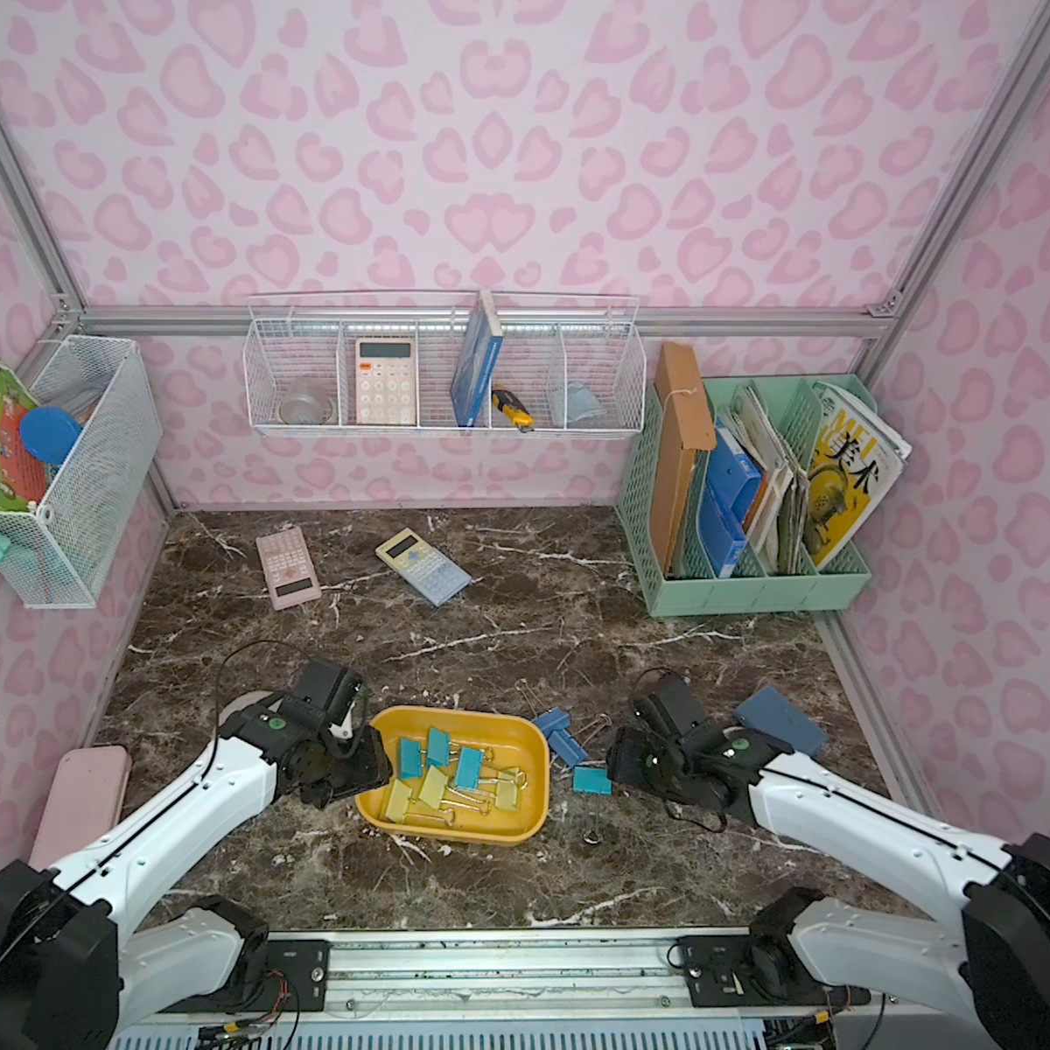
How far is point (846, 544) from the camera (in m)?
1.047
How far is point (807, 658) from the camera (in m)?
1.020
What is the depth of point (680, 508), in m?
0.906
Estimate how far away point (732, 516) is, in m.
0.988
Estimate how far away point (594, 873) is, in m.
0.822
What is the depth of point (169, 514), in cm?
125.2
